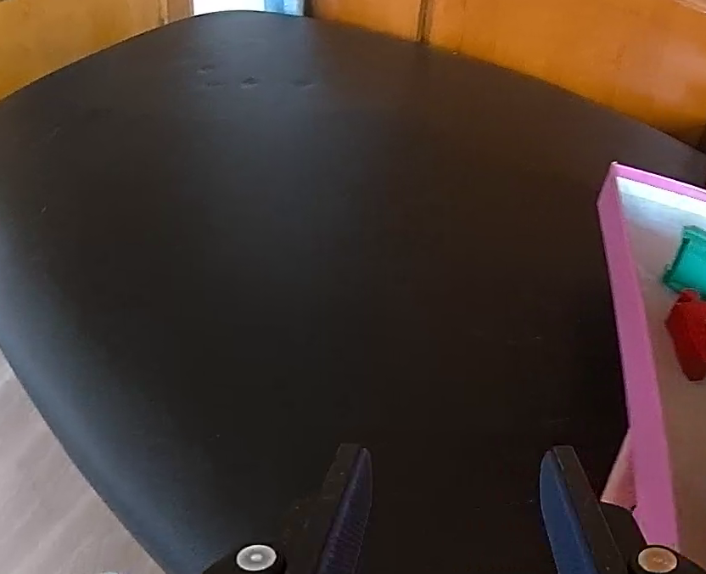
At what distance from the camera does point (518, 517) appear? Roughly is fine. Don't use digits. Seven inches
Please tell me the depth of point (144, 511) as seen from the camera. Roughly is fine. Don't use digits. Eight inches
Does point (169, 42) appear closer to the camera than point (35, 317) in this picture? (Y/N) N
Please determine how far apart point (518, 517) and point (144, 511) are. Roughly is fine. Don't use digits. Seven inches
